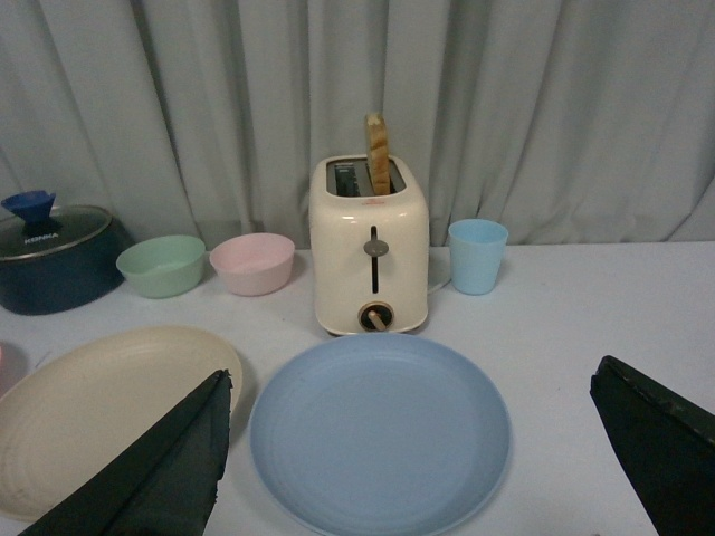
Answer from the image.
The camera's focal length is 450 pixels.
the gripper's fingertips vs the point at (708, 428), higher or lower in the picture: higher
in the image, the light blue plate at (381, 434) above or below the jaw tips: below
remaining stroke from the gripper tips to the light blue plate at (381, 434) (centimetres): 19.3
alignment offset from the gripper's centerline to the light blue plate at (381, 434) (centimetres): right: 1.2, down: 25.1
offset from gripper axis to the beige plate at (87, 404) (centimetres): left: 27.2, down: 25.7
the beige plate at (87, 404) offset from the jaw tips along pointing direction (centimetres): 23.1
